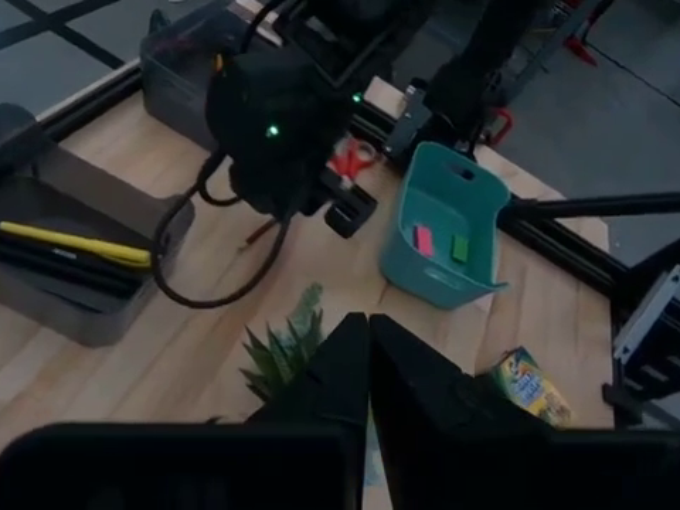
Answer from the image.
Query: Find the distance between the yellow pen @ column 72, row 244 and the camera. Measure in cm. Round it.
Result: 41 centimeters.
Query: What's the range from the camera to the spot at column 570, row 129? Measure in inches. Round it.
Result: 118 inches.
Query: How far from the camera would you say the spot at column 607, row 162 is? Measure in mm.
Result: 2945 millimeters.
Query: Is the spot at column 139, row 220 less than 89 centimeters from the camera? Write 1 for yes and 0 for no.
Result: 1
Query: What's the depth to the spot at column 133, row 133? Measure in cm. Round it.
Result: 53 centimeters.
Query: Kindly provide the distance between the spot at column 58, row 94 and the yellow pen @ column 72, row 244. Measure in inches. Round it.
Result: 60 inches.
